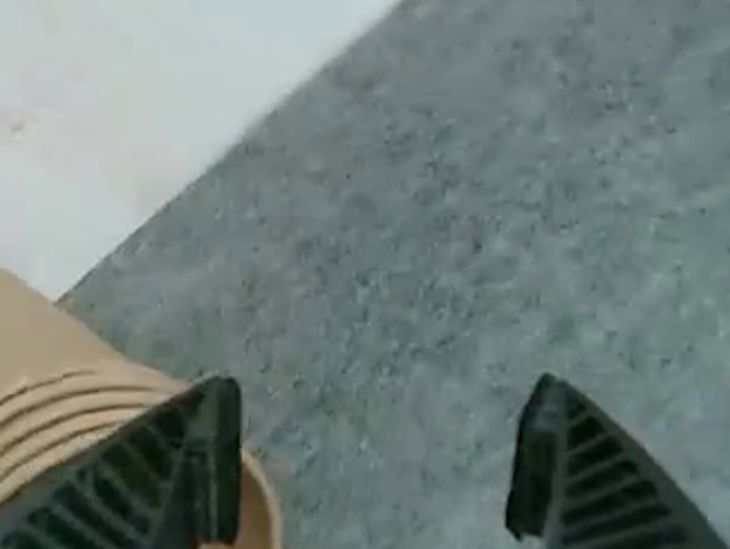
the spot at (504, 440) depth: 23.3 cm
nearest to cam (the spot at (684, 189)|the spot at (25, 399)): The spot at (25, 399)
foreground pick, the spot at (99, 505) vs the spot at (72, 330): The spot at (99, 505)
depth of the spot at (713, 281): 23.5 cm
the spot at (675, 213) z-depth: 24.9 cm
